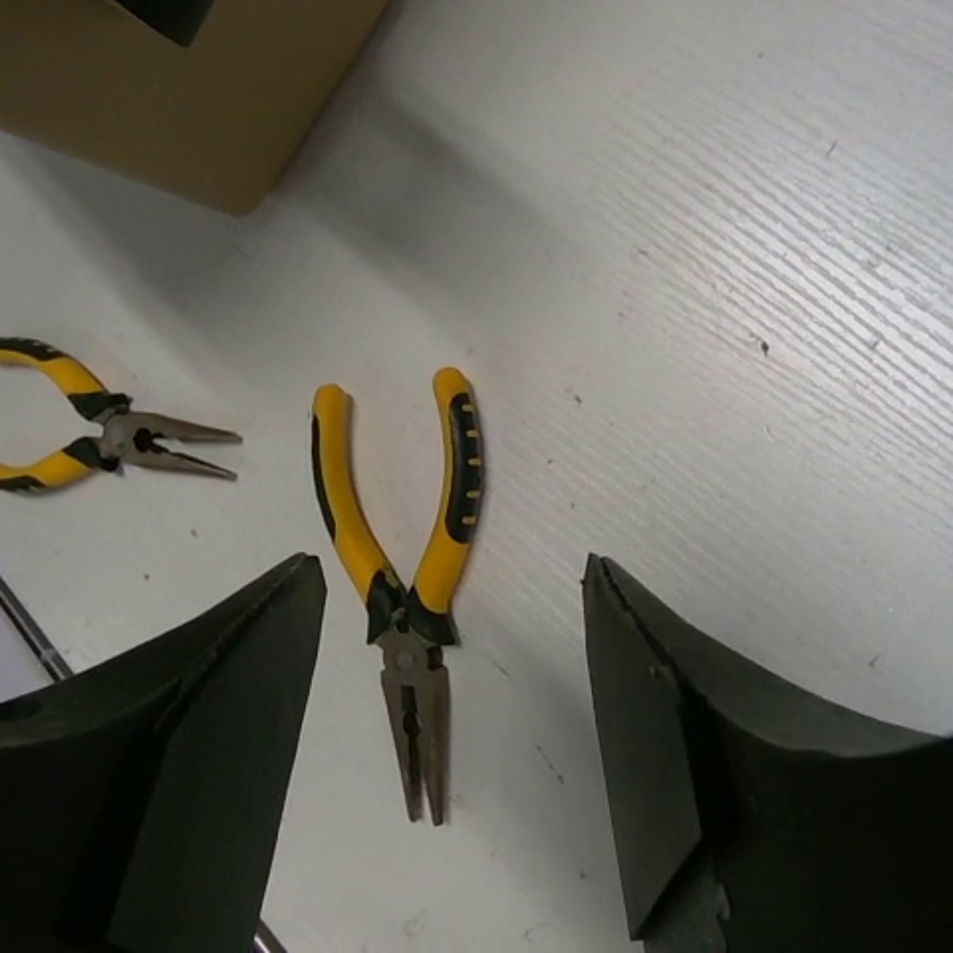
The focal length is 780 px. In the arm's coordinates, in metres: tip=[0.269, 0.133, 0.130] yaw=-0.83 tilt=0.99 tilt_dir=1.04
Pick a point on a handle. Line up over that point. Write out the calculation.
Handle: at (447, 550)
Going straight down, the gripper lands at: (612, 554)
Gap right in the picture: about -0.054 m
Gap up in the picture: about 0.000 m
Picture right, in the arm's axes = (cos(yaw), sin(yaw)) = (cos(-0.83), sin(-0.83)) = (0.675, -0.738)
Picture up, in the arm's axes = (-sin(yaw), cos(yaw)) = (0.738, 0.675)
Move = gap right * picture right + gap up * picture up = -0.054 * (0.675, -0.738) + 0.000 * (0.738, 0.675) = (-0.036, 0.040) m
New position = tip + move = (0.269, 0.133) + (-0.036, 0.040) = (0.233, 0.173) m
Length of the move = sqrt((-0.036)^2 + 0.040^2) = 0.054 m
Lined up before the move (within 0.02 m)? 0.054 >= 0.02, so no
